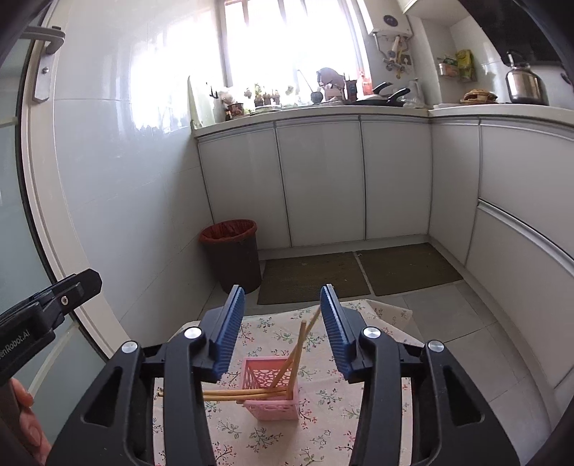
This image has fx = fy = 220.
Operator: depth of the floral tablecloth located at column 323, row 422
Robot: It's 24.5 cm away.
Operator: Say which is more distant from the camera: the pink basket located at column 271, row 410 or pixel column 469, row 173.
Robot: Pixel column 469, row 173 sits farther back.
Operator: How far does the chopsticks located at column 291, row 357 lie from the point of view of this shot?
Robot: Approximately 27.1 cm.
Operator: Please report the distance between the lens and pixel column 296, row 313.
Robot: It's 46.9 cm away.
